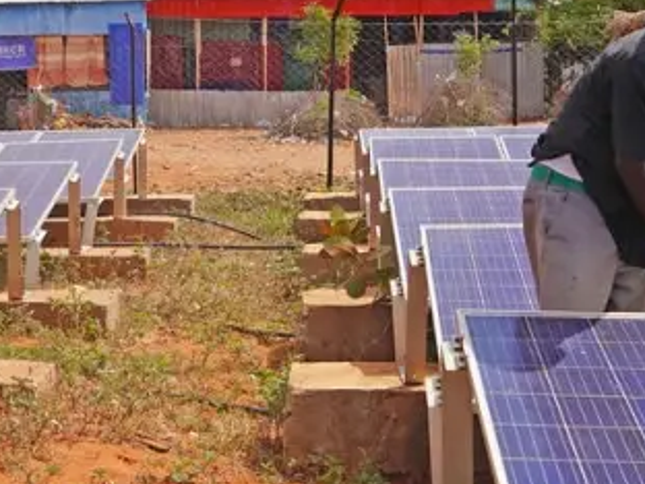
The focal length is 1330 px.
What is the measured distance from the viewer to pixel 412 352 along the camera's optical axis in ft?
20.6

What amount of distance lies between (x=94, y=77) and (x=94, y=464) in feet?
77.4

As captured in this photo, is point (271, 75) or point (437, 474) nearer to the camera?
point (437, 474)

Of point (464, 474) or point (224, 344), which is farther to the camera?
point (224, 344)

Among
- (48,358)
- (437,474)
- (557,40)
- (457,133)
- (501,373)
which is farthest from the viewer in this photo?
(557,40)

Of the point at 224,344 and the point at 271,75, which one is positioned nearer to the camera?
the point at 224,344

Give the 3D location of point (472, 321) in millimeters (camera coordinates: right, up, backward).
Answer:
(421, -225, -3856)

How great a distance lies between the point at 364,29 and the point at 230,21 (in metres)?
3.03

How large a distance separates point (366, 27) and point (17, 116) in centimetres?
789

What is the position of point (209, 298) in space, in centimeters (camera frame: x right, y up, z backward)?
(-86, -43, -1008)

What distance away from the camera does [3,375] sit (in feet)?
23.4

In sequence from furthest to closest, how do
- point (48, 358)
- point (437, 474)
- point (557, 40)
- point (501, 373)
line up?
point (557, 40) > point (48, 358) > point (437, 474) > point (501, 373)

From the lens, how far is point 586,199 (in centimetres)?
441

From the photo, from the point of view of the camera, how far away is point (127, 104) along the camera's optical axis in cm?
2862

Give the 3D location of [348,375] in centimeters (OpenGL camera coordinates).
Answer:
(12, -66, -661)

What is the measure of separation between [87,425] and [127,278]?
13.2 ft

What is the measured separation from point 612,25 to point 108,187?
41.1ft

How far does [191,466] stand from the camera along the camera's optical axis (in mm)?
6405

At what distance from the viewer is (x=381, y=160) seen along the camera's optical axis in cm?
918

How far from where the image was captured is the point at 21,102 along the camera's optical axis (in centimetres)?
2805

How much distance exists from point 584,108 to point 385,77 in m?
24.7

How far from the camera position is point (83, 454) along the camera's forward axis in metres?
6.43

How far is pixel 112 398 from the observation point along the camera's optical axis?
7.24 meters
